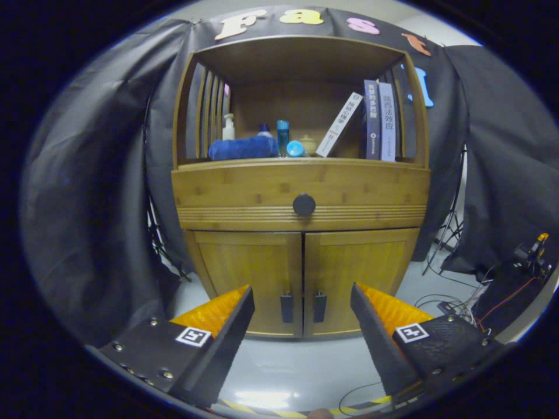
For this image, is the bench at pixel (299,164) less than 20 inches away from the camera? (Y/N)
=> Y
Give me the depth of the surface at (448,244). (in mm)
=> 1032
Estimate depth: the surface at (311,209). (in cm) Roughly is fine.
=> 33
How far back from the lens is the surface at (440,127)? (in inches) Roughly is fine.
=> 24
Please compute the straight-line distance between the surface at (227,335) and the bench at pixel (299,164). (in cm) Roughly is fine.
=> 31
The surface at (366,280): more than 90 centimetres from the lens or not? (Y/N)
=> N
